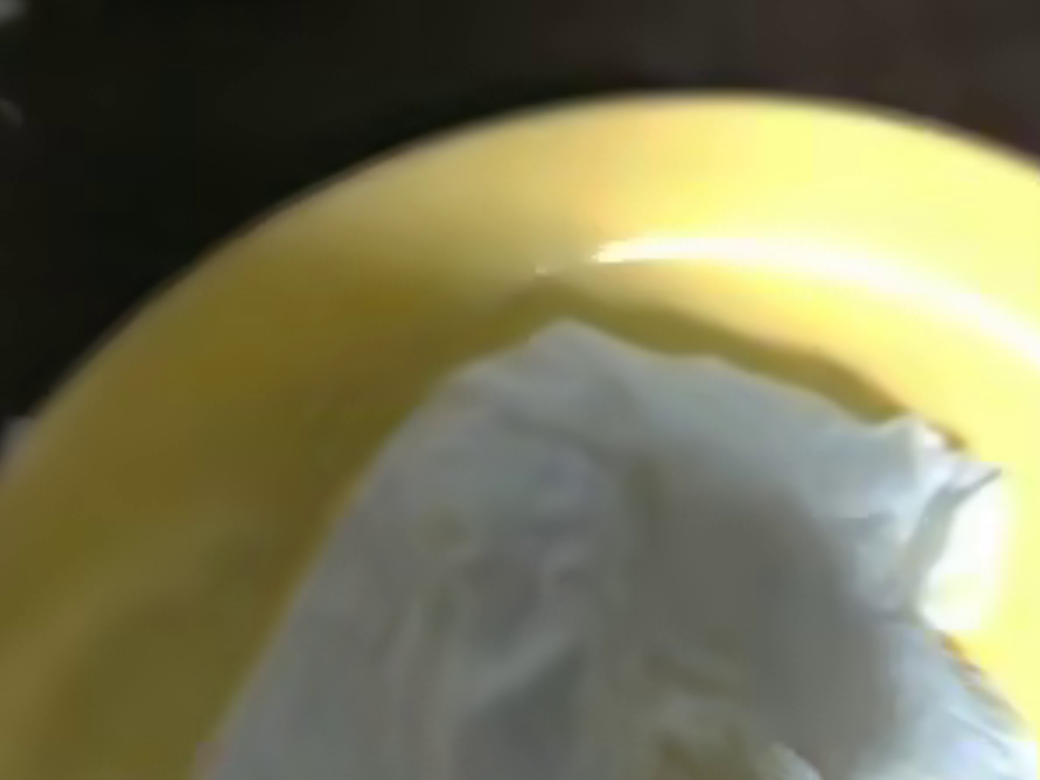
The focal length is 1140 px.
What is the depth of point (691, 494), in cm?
13.8
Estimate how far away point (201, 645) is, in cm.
12.6
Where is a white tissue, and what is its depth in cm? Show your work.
Pixel: (618, 736)
Opposite edges: (229, 715), (1013, 715)
Span in pixels = 1013 - 229 = 784 px
True span ≈ 9.4 cm
Depth = focal length × true span / span in pixels = 1140 × 9.4 / 784 = 13.7 cm
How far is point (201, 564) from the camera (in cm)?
12.5
